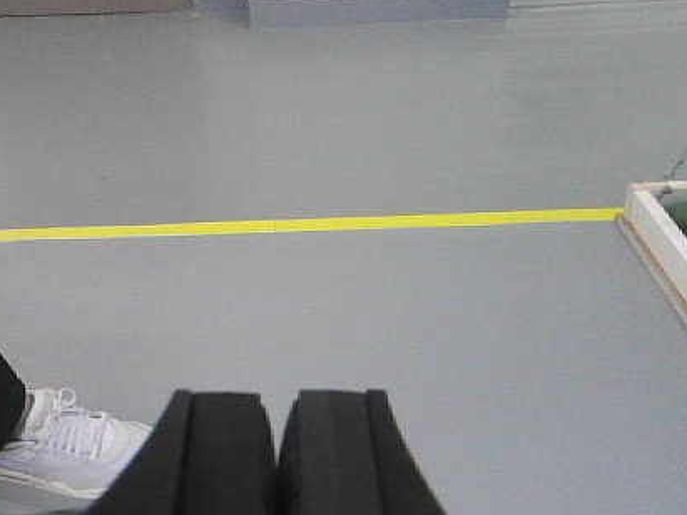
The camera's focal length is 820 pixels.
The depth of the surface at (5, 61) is 279 centimeters.
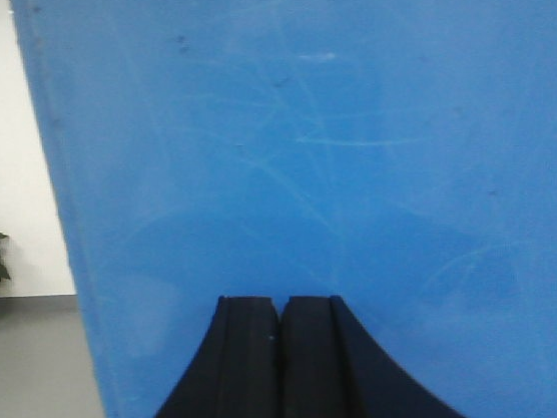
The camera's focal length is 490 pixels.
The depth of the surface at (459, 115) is 13 centimeters.
